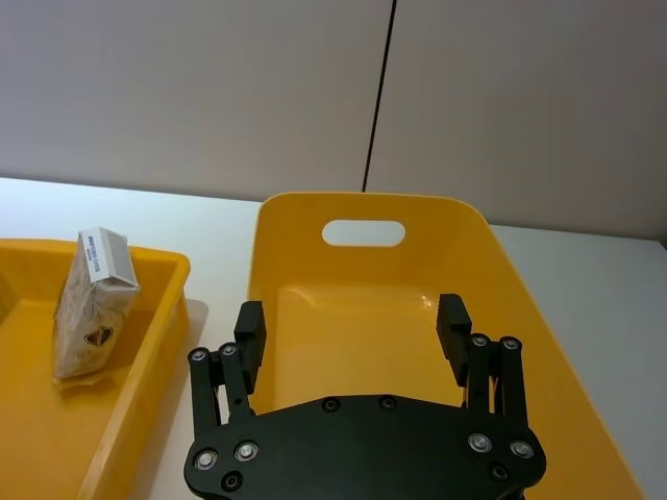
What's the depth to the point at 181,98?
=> It's 46.8 centimeters away.
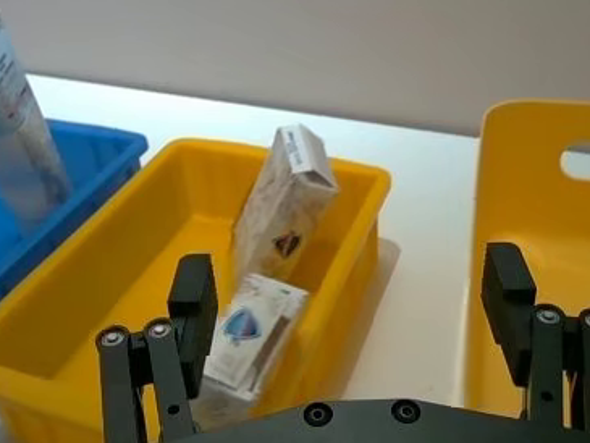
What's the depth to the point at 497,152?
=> It's 44.8 centimeters away.
